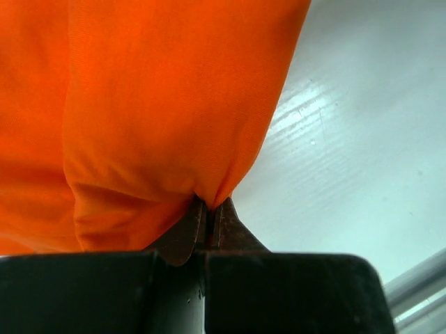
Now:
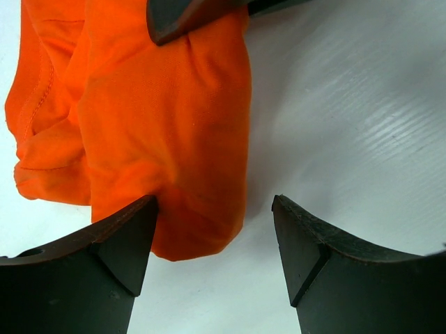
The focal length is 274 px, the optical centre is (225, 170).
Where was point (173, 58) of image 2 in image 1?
moved
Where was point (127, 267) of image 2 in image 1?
on the gripper
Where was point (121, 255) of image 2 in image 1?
on the gripper
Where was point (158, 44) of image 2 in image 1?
moved
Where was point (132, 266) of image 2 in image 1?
on the gripper
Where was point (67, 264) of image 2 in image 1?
on the gripper
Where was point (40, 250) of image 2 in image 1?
on the gripper
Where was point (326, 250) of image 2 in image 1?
on the gripper
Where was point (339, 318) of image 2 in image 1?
on the gripper
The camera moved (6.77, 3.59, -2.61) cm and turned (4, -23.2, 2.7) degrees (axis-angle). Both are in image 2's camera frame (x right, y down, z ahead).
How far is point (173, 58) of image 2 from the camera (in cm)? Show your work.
Same point in image 1: it moved, so can't triangulate
Estimated depth ≈ 12.3 cm
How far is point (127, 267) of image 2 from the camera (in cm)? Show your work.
Same point in image 1: it moves with the camera, so can't triangulate
Estimated depth ≈ 11.2 cm
